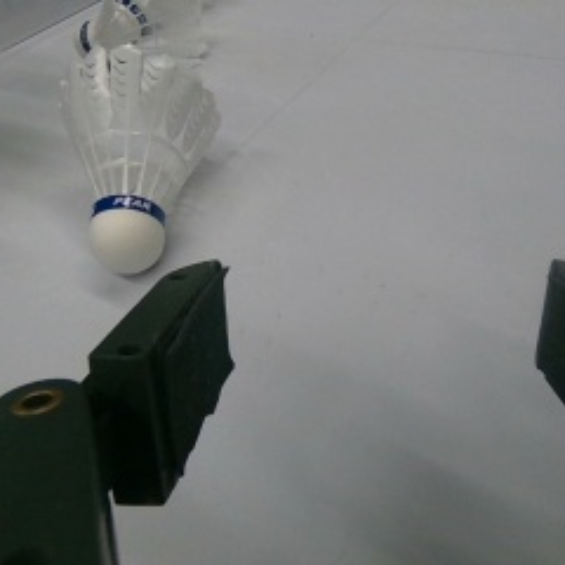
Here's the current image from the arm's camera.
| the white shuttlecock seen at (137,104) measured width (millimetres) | 50 |
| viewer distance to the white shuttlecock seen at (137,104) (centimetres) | 19 |
